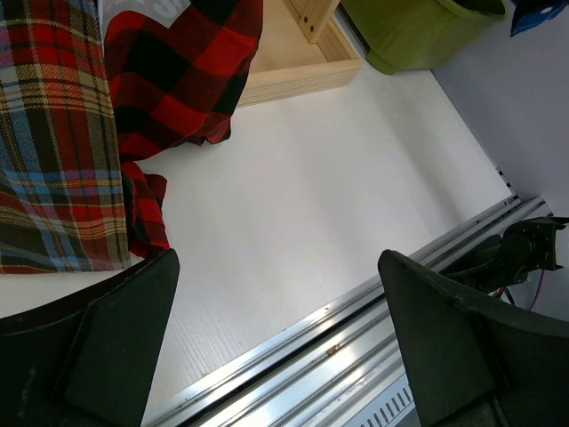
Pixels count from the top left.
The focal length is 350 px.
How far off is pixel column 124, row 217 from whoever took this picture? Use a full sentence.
The distance between the lens and pixel column 124, row 217 is 26.2 centimetres.
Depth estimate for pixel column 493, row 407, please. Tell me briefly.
Pixel column 493, row 407 sits 7.4 centimetres from the camera.
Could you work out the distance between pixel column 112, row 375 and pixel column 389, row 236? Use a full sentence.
The vector from pixel column 112, row 375 to pixel column 389, row 236 has a length of 48.4 centimetres.
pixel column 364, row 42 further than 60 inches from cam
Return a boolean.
False
